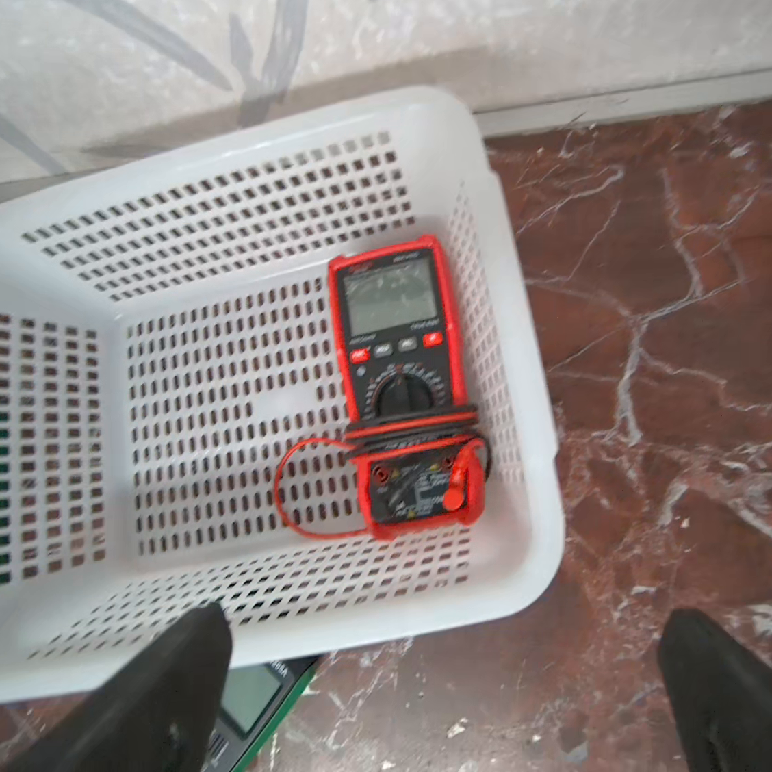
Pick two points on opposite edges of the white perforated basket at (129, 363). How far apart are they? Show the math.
True size ~ 27.1 cm
Edges: (157, 156), (260, 661)
Size in the image = sqrt((260 - 157)**2 + (661 - 156)**2) = 515 px
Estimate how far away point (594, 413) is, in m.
0.32
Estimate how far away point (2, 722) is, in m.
0.34
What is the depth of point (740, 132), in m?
0.34
